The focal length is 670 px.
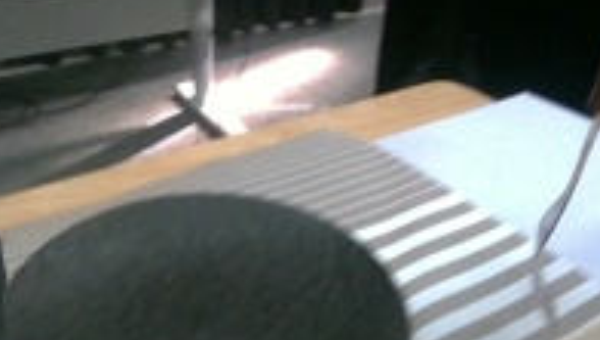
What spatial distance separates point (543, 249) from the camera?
43.8 cm

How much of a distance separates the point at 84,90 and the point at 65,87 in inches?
2.71

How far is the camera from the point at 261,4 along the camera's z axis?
2.52 m

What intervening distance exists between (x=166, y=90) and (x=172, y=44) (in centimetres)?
38.8

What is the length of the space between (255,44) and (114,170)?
80.26 inches

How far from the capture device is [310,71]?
232.0cm

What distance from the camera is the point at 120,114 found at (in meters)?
1.95

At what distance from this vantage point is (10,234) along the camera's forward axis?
0.43 metres

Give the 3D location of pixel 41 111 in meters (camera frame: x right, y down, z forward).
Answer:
(-0.765, -0.171, 1.927)

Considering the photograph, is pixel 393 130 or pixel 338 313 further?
pixel 393 130

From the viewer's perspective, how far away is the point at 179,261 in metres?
0.38

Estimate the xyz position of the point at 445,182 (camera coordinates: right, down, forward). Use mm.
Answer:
(108, 10, 505)

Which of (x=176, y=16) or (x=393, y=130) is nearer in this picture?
(x=393, y=130)

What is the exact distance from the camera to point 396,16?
5.307 feet

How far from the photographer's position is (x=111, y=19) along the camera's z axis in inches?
68.00

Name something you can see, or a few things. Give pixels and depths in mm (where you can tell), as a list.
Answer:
- plate [206, 329]: 341 mm
- fork [589, 145]

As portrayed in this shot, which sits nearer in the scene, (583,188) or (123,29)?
(583,188)

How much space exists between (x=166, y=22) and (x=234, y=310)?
1.58m
